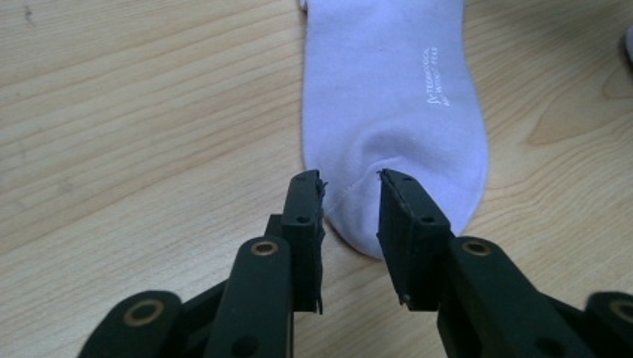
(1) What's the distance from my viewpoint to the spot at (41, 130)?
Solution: 0.13 m.
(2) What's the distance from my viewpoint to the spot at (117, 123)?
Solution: 0.14 m.
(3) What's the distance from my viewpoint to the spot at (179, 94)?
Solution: 0.15 m.
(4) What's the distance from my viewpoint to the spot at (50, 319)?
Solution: 0.11 m.
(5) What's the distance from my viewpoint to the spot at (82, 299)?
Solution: 0.11 m.
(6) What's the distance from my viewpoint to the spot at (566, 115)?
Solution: 0.16 m.
